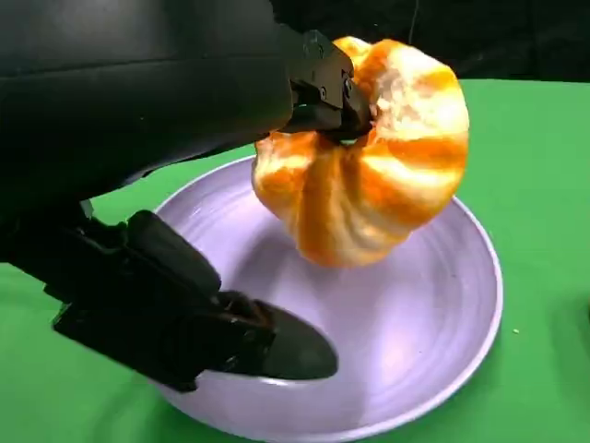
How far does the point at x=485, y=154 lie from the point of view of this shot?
It's 0.295 m away.
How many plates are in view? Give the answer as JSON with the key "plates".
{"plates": 1}
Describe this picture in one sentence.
A black robotic gripper holds a curved, golden-brown piece of bread over a light purple plate on a green surface.
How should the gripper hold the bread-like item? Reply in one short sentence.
Grip it gently so that it doesn't get squashed or torn.
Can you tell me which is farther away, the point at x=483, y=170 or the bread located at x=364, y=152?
The point at x=483, y=170 is the farther one.
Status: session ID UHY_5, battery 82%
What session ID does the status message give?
The session ID is UHY_5.
